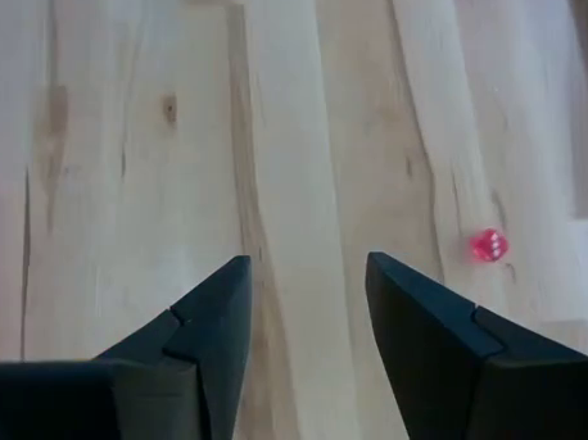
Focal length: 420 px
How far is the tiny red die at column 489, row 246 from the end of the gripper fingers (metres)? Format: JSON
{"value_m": 0.156}
